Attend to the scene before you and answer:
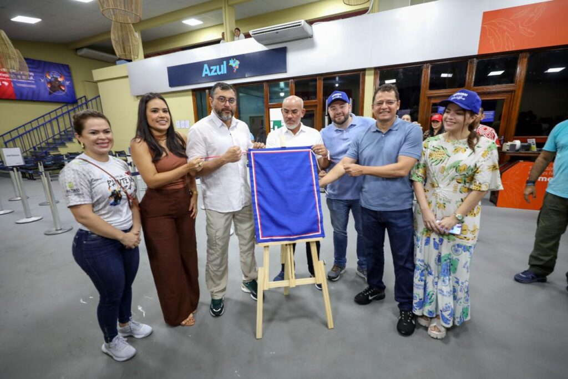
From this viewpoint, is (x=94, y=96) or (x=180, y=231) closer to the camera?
(x=180, y=231)

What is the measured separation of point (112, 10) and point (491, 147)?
3463mm

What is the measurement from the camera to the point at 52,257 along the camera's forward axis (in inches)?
125

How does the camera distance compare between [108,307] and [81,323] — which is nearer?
[108,307]

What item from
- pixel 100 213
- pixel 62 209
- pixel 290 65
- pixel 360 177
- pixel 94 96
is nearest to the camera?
pixel 100 213

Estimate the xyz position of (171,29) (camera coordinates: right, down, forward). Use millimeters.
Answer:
(-4094, -5814, 9156)

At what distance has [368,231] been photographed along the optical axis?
1927 millimetres

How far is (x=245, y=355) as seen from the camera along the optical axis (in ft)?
5.51

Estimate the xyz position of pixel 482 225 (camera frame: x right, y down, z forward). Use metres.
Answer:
(2.97, 0.53, 3.78)

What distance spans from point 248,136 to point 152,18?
8990mm

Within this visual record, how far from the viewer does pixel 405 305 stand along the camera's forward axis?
1.87 meters

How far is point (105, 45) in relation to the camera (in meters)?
11.1

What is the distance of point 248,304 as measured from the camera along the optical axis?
221cm

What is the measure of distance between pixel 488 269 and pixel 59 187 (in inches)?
404

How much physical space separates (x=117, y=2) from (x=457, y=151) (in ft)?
10.3

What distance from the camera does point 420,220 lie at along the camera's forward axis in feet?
5.81

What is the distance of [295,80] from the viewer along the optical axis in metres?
6.72

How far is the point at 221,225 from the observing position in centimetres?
196

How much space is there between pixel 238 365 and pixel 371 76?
615cm

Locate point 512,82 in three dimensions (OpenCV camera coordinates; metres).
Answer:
(4.57, -2.13, 5.05)

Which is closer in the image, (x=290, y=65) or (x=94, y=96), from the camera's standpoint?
(x=290, y=65)

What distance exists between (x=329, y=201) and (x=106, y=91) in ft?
35.6

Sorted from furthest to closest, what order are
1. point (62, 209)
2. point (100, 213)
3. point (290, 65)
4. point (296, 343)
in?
point (290, 65)
point (62, 209)
point (296, 343)
point (100, 213)
